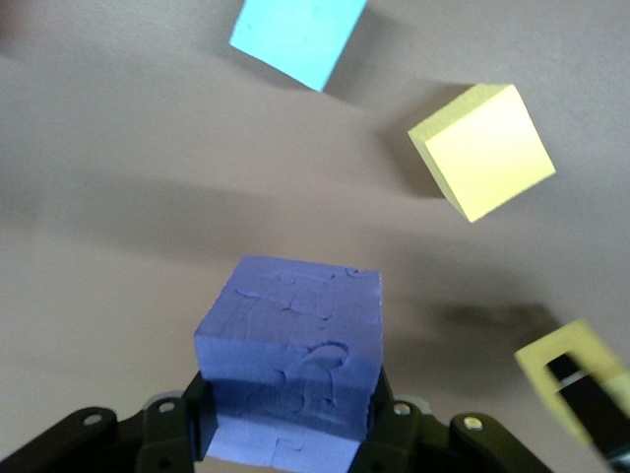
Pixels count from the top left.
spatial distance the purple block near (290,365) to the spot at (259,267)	5.2 cm
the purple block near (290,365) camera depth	11.8 cm
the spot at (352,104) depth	28.2 cm
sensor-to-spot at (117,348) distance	37.6 cm
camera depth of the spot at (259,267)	16.0 cm
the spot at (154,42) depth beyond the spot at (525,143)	3.8 cm
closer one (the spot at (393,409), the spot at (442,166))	The spot at (393,409)
